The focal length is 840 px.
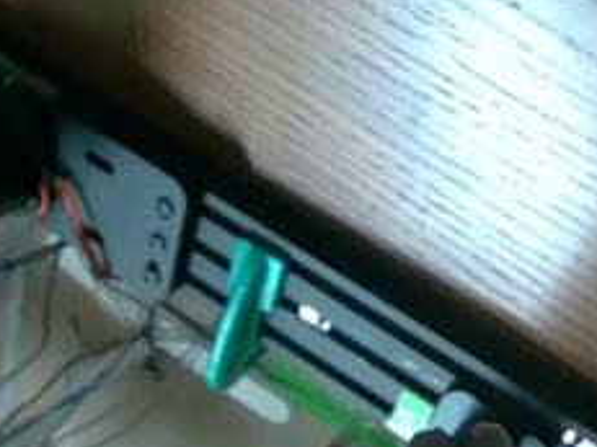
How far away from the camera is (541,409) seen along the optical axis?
1.003ft

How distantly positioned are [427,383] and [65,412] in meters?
1.60

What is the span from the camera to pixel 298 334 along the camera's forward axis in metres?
0.36

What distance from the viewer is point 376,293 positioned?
33.1 centimetres

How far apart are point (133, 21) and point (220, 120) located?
55 mm

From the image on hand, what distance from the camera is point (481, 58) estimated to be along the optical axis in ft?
0.91

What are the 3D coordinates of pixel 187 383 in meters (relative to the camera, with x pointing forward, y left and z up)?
(1.930, 0.232, -0.350)

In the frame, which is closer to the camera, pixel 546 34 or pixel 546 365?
pixel 546 34

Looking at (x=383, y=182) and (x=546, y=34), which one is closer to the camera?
(x=546, y=34)

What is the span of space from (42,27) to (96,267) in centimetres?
11.1

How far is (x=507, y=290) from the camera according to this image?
0.32 meters

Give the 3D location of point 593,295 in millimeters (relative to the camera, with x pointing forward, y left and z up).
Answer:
(294, -107, -27)

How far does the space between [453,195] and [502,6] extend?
0.248ft

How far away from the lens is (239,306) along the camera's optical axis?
352 mm

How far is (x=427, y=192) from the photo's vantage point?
0.32 metres

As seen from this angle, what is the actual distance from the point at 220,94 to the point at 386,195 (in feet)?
0.27

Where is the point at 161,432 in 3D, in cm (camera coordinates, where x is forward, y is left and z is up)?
(207.6, 30.7, -48.9)

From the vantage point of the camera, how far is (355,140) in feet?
1.06

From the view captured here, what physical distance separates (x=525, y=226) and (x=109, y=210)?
18.1 cm

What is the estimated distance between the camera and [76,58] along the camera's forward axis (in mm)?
393
